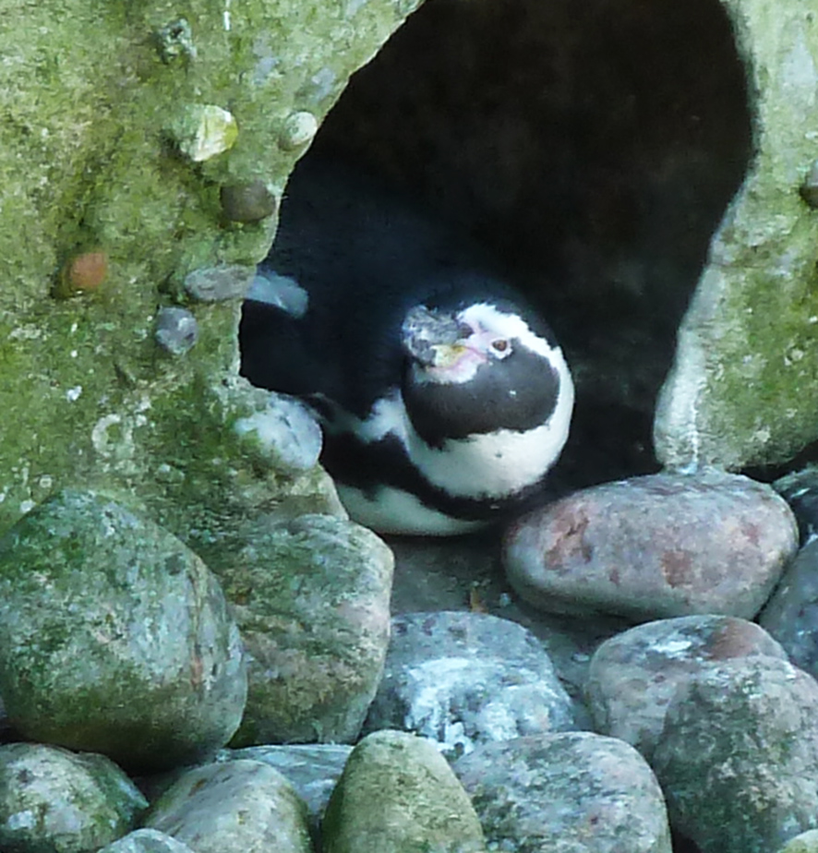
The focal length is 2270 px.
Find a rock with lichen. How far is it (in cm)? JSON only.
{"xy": [311, 628], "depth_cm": 126.9}
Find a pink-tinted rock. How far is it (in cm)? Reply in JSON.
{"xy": [655, 548], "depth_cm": 140.4}
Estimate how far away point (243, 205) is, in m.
1.27
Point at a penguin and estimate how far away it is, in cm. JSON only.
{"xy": [405, 358], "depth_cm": 152.6}
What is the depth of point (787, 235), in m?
1.47
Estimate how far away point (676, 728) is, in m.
1.21
